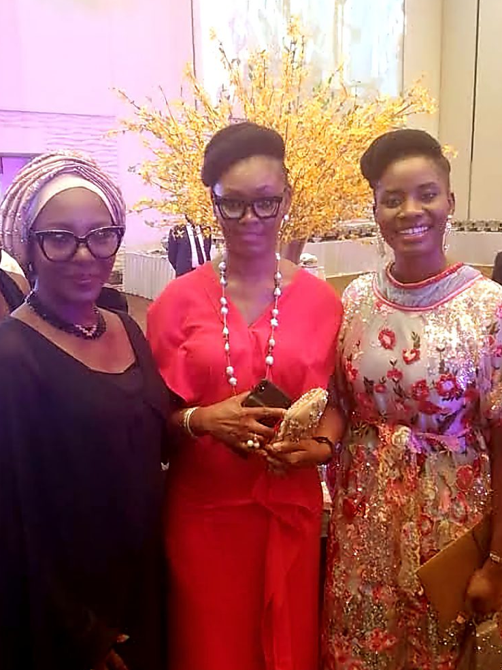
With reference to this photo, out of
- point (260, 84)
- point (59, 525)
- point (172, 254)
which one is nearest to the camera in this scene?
point (59, 525)

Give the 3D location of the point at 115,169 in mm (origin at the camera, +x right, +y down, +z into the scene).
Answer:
(-809, -993, 4140)

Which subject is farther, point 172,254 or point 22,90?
point 22,90

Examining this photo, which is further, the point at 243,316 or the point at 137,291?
the point at 137,291

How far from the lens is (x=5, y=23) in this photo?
12.0 ft

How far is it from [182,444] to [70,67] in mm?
3244

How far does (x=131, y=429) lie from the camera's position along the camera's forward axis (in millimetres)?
1142

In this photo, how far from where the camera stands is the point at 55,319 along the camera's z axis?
1.13m

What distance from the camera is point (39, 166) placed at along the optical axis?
1121mm

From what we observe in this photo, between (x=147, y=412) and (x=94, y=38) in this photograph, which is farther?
(x=94, y=38)

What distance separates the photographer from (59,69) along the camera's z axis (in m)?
3.91

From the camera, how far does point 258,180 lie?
4.22 ft

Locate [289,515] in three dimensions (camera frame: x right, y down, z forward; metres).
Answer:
(0.07, 0.35, 1.34)

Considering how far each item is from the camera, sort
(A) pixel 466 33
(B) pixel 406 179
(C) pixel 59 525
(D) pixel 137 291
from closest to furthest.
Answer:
(C) pixel 59 525, (B) pixel 406 179, (D) pixel 137 291, (A) pixel 466 33

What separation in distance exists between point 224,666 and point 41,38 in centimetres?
353

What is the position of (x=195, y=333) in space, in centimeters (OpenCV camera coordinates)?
(-11, 0, 134)

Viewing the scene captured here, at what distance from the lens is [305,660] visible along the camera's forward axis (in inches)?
56.1

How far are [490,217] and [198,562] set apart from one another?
202 inches

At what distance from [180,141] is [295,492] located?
0.95 m

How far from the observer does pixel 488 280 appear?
133cm

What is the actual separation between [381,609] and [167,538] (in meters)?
0.45

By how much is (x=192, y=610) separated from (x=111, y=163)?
129 inches

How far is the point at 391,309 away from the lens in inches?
53.6
